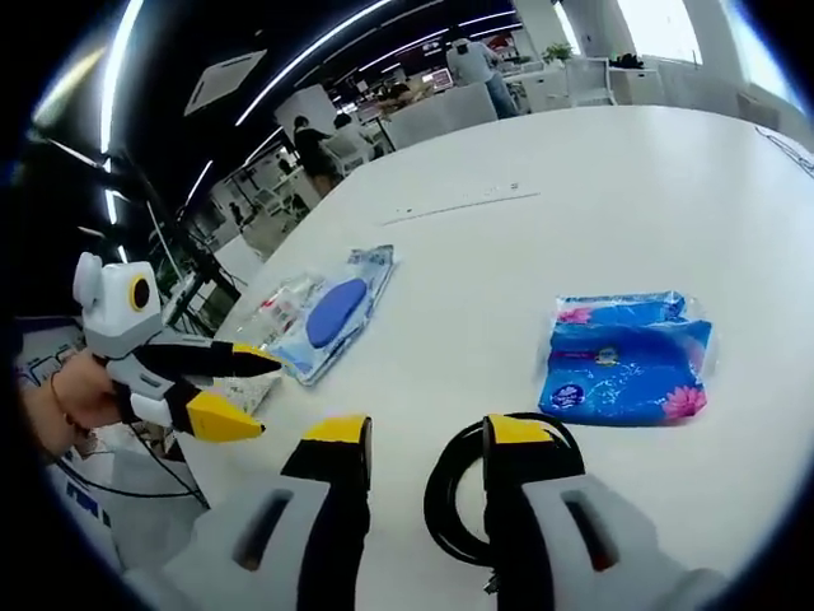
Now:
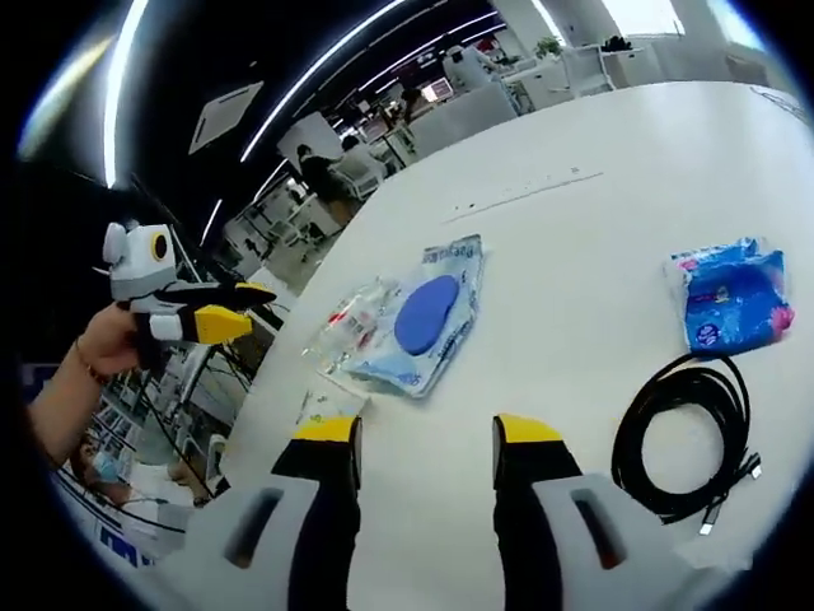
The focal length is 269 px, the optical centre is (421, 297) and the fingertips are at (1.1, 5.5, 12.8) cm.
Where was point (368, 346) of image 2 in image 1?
[286, 333]
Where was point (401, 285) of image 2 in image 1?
[325, 281]
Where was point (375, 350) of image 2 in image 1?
[290, 337]
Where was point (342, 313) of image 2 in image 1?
[270, 301]
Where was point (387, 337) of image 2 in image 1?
[301, 328]
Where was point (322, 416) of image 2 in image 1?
[239, 389]
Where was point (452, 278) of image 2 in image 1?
[363, 282]
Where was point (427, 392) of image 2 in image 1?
[314, 381]
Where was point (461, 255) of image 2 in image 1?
[374, 262]
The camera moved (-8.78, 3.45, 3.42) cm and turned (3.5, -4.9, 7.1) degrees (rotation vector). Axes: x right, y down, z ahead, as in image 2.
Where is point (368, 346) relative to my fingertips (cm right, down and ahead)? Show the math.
Same point in image 1: (286, 333)
Lens distortion: too large to triangulate
Depth ≈ 32.9 cm
Right of the camera ≈ -6.7 cm
Down from the camera ≈ 6.2 cm
Offset = (right, down, depth) - fingertips = (-6.7, 6.2, 32.9) - (1.1, 5.5, 12.8) = (-7.8, 0.7, 20.1) cm
Between the fingers? no
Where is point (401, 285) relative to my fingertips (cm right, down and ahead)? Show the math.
Same point in image 1: (325, 281)
Lens distortion: too large to triangulate
Depth ≈ 38.1 cm
Right of the camera = (x - centre x) × depth / focal length = (401 - 421) × 38.1 / 269 = -2.8 cm
Down from the camera = (y - centre y) × depth / focal length = (285 - 297) × 38.1 / 269 = -1.7 cm
Offset = (right, down, depth) - fingertips = (-2.8, -1.7, 38.1) - (1.1, 5.5, 12.8) = (-3.9, -7.2, 25.3) cm
Between the fingers? no
